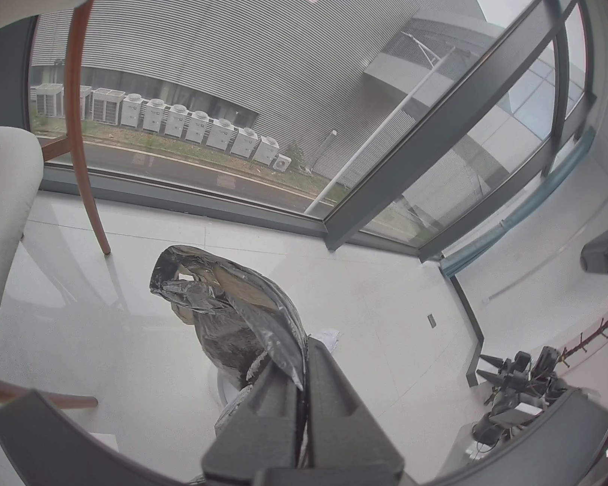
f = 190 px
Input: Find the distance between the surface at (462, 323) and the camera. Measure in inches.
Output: 71.9
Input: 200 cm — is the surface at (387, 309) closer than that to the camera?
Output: yes
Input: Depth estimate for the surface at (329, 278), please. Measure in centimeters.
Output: 95.2
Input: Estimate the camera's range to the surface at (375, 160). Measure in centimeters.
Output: 84.0
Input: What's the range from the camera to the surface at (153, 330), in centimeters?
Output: 41.5
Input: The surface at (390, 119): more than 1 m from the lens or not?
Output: no
